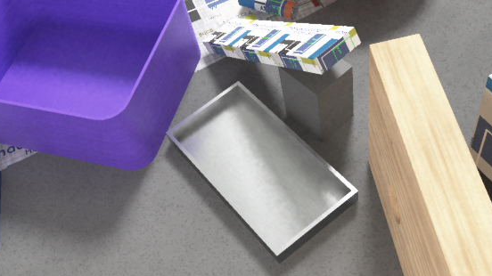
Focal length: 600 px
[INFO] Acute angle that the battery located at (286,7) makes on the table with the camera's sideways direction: 28 deg
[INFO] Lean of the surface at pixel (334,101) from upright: 0 deg
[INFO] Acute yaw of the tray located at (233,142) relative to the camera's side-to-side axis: 52 deg
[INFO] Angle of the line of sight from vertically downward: 35 deg
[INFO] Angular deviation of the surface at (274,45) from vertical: 59 deg
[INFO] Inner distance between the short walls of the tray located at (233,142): 16.0 centimeters
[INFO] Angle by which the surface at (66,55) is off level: 0 deg
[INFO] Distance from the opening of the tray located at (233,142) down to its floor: 1.3 centimeters
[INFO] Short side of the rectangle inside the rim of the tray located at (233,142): 8.1 centimeters
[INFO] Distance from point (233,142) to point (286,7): 16.7 centimeters
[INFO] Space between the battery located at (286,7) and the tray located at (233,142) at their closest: 10.2 centimeters
